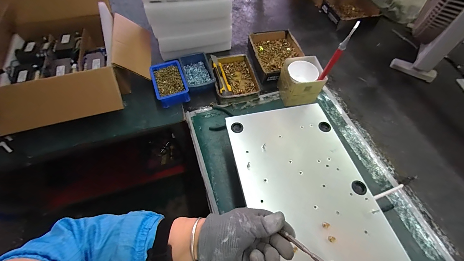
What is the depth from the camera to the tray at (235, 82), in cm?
68.3
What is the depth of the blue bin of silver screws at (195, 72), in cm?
69.4
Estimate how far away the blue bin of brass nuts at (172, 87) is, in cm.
66.4
